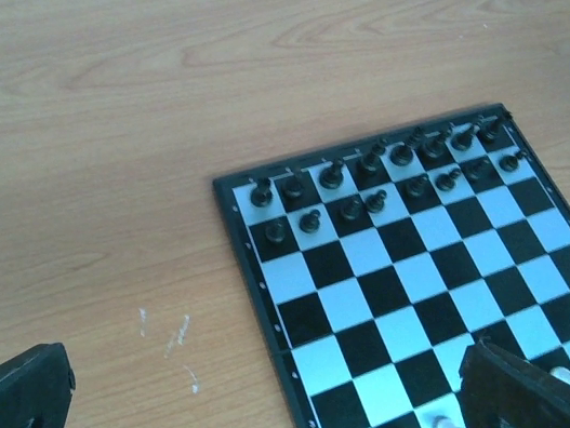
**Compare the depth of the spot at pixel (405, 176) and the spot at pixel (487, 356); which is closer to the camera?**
the spot at pixel (487, 356)

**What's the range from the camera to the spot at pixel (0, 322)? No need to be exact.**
284 mm

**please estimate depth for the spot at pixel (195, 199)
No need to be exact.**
341 mm

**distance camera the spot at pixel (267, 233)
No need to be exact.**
315 mm

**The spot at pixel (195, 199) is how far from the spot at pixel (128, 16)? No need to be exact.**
212 mm

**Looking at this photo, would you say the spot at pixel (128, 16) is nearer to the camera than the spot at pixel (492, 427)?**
nope

